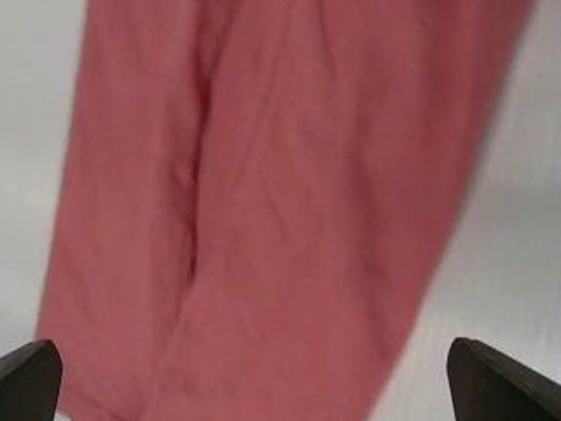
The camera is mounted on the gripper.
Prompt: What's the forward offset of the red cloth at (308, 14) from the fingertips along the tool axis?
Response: Close to 21.6 centimeters.

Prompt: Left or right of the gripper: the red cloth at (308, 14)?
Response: From what I can see, right.

